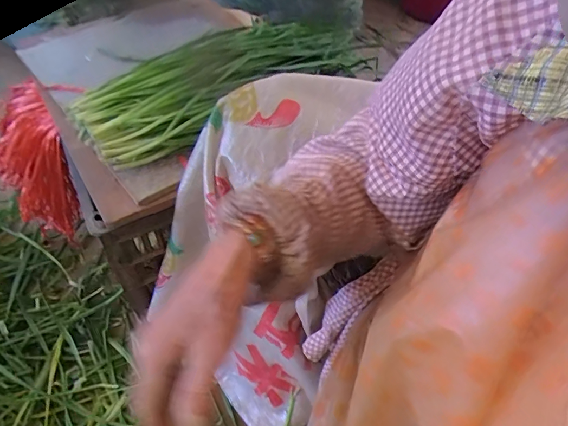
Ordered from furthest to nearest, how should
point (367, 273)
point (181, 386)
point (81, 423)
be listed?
point (81, 423)
point (367, 273)
point (181, 386)

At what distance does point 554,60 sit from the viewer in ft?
0.570

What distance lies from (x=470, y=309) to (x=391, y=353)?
0.168 feet

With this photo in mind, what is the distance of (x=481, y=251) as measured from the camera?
7.66 inches

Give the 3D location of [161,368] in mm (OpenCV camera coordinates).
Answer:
(-81, 103, 278)

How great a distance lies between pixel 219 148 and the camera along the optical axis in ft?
1.477

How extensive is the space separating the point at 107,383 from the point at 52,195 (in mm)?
408

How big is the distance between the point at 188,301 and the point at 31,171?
0.688 metres

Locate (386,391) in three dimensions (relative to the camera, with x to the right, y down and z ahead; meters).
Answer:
(0.058, 0.100, 0.236)

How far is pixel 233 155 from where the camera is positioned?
1.459ft

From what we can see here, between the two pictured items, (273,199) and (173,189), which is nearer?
(273,199)

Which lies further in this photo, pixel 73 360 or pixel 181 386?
pixel 73 360

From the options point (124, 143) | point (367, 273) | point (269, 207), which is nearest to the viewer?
point (269, 207)

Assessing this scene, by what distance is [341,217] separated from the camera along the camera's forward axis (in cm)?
34.0

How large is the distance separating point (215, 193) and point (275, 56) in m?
0.302

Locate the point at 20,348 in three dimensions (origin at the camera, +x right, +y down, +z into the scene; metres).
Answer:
(-0.441, 0.227, 0.705)

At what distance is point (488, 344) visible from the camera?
18.4 centimetres

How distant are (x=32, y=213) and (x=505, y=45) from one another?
84.7cm

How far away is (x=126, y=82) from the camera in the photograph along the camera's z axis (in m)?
0.605

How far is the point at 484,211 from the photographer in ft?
0.726

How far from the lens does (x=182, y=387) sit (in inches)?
10.88

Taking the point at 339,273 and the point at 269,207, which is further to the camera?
the point at 339,273

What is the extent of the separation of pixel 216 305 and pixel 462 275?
15.6cm
